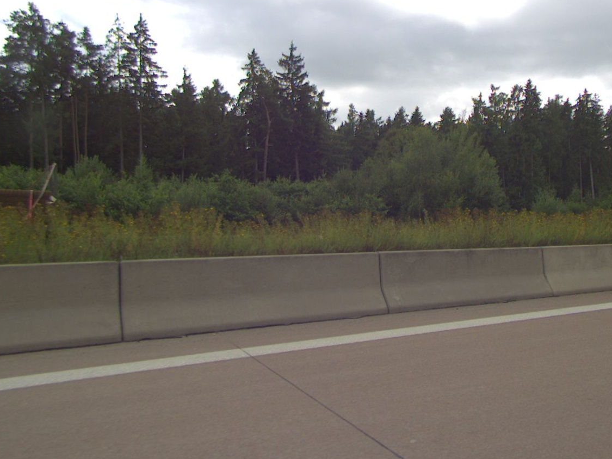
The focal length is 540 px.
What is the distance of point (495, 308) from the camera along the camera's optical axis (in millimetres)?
7593

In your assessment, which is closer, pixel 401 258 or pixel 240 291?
pixel 240 291

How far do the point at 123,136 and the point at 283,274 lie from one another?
7383 centimetres

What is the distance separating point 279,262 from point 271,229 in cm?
113

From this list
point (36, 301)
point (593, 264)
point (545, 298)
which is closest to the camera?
point (36, 301)

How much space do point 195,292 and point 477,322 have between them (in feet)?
11.7

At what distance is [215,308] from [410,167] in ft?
162

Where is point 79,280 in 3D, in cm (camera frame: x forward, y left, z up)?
(578, 238, -51)

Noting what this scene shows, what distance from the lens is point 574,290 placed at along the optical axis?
923 centimetres

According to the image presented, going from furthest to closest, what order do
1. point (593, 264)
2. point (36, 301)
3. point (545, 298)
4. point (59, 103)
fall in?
1. point (59, 103)
2. point (593, 264)
3. point (545, 298)
4. point (36, 301)

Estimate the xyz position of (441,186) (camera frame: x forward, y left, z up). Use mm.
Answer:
(53771, -13763, 4254)

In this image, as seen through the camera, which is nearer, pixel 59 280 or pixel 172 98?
pixel 59 280

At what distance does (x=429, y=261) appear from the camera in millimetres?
8090

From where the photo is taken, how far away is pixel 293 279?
6.99 meters

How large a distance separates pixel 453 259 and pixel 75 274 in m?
5.39

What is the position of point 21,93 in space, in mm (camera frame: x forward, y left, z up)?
(64771, 34001, 15722)

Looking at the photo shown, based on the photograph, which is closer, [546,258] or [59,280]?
[59,280]

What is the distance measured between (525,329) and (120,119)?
73573mm

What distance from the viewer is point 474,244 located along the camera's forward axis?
870cm

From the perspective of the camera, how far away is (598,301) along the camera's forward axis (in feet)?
27.0

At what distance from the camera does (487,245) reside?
8694mm

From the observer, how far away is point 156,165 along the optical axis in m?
73.2

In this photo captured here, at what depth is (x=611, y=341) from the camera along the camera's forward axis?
5.99m
